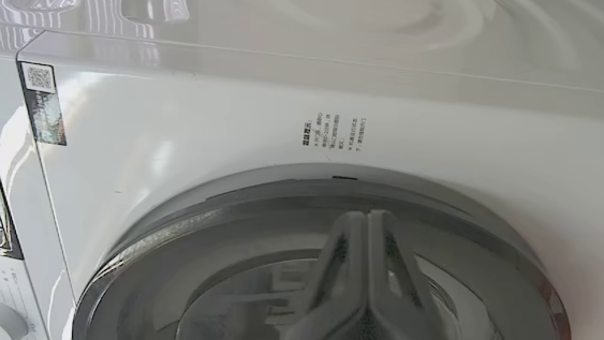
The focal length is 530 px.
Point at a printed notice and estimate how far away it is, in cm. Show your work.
Location: (334, 131)
Edge pixels: (303, 128), (365, 134)
Apparent size = sqrt((365 - 303)^2 + (134 - 128)^2) = 62 px
Physical size ≈ 4.7 cm
Distance = focal length * physical size / apparent size = 530 * 4.7 / 62 = 40.2 cm
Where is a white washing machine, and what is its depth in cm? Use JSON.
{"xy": [166, 93], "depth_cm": 38.3}
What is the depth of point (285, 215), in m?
0.403
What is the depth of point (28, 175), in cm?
42.8
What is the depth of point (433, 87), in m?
0.402
